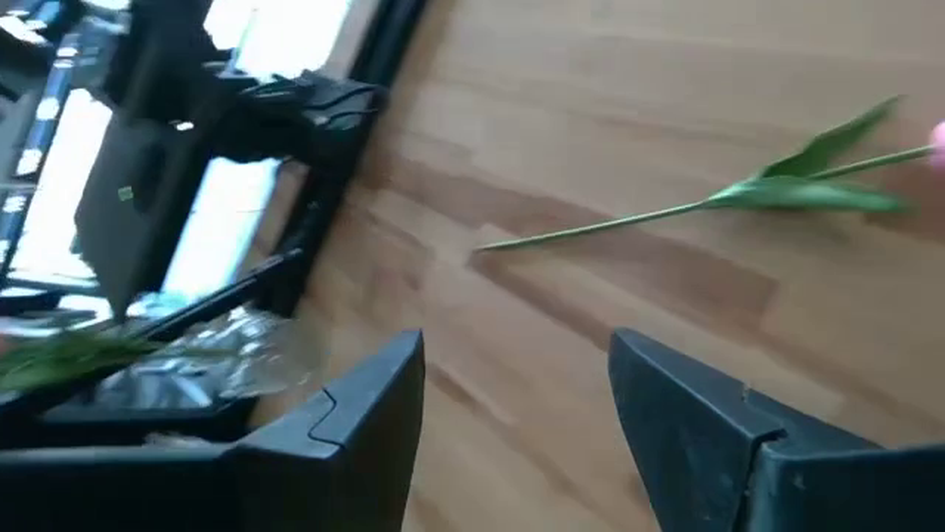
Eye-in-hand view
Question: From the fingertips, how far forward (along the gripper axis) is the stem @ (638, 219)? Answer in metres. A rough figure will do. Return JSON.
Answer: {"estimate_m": 0.23}

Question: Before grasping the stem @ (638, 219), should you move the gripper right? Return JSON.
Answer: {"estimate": true}

